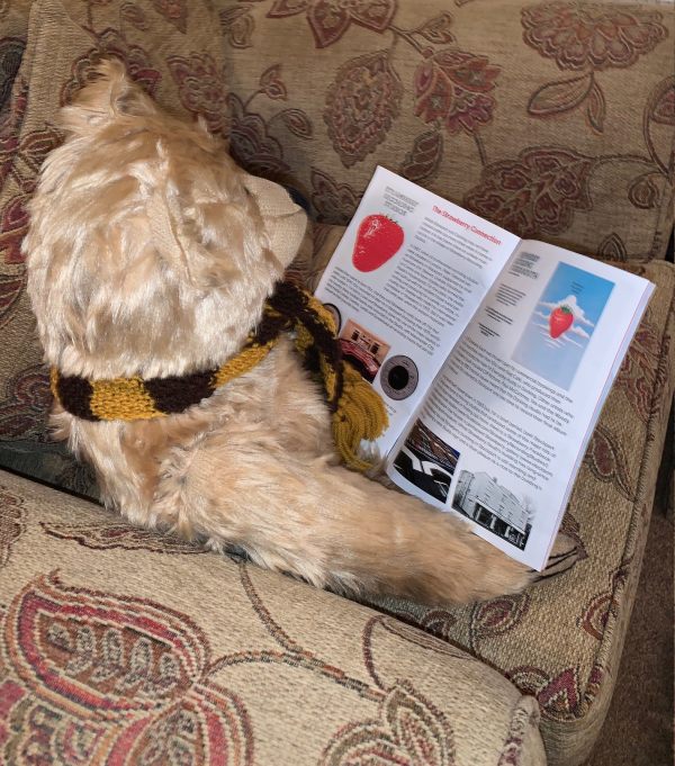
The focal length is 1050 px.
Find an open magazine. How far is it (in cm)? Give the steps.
Location: (478, 357)
Endpoints: (380, 168), (552, 542)
Span in pixels = √((552 - 380)² + (542 - 168)²) = 412 px
Real span ≈ 31.4 cm
Depth = focal length · real span / span in pixels = 1050 · 31.4 / 412 = 80.0 cm
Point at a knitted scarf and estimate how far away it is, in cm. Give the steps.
Location: (199, 386)
Endpoints: (53, 390), (354, 370)
Span in pixels = √((354 - 53)² + (390 - 370)²) = 302 px
Real span ≈ 21.5 cm
Depth = focal length · real span / span in pixels = 1050 · 21.5 / 302 = 74.8 cm
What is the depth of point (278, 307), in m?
0.743
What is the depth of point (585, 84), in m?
0.885
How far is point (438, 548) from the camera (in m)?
0.716
